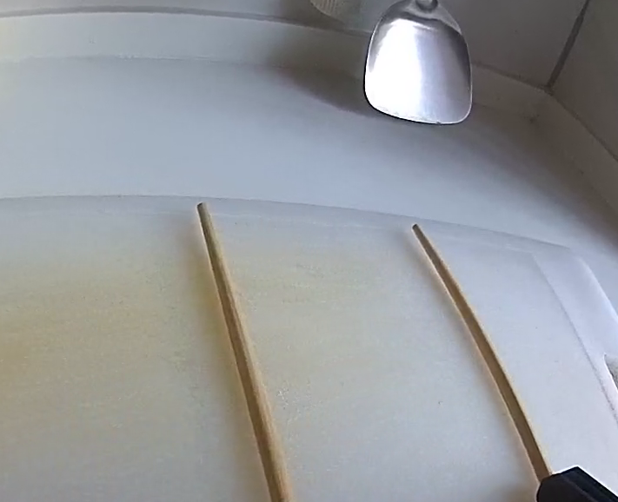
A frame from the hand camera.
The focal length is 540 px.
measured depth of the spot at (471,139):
438 mm
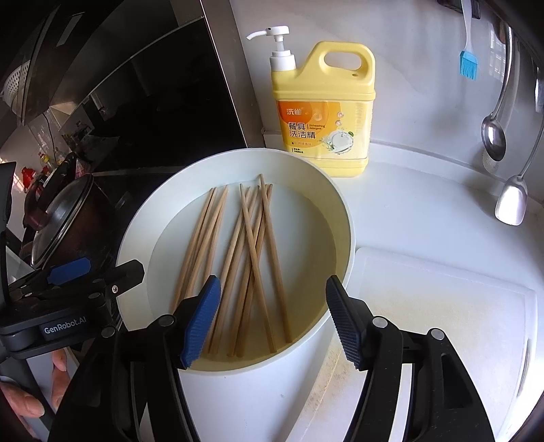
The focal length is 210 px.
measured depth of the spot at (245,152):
290 mm
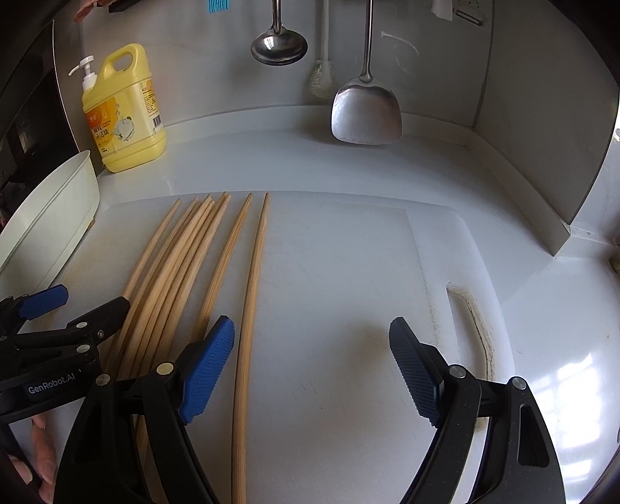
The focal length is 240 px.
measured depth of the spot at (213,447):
82 mm
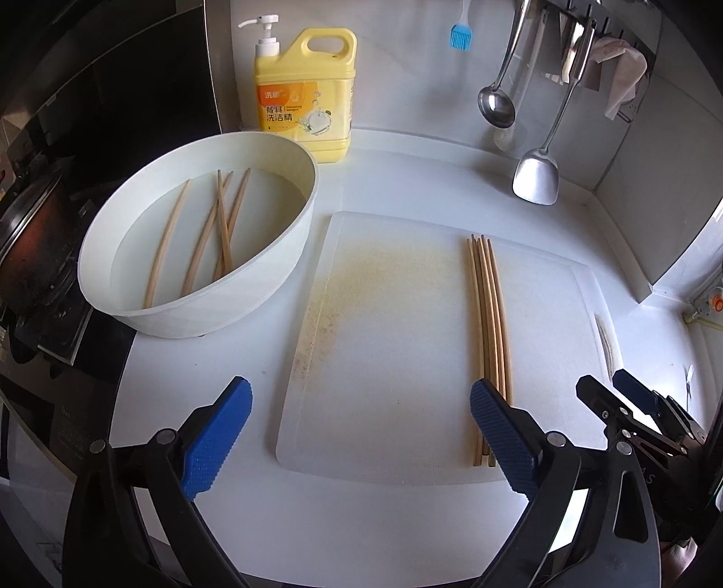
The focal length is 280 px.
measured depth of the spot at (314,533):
151 mm
